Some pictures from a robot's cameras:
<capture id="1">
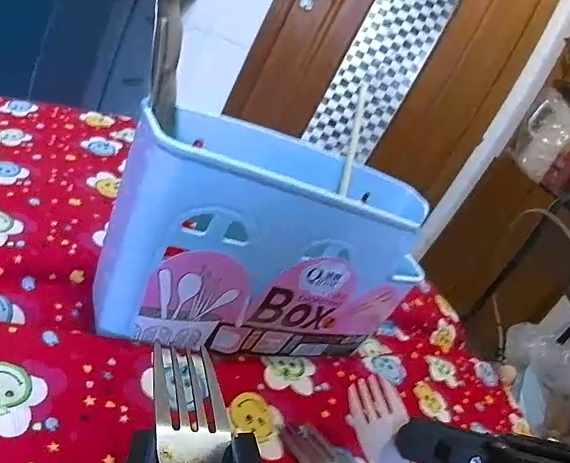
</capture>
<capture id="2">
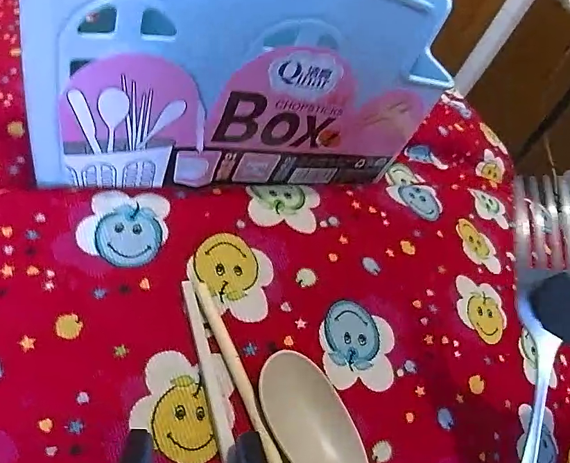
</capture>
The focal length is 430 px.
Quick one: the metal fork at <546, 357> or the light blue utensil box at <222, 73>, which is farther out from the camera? the light blue utensil box
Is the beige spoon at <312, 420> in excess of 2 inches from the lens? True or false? true
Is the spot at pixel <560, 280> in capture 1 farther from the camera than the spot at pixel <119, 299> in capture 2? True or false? true
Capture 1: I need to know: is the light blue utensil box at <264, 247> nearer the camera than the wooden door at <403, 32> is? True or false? true
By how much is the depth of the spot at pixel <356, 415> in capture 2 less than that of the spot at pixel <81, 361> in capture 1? 1.2 inches
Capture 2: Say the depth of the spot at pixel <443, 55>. 55.0 inches
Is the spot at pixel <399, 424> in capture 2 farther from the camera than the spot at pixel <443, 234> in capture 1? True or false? false
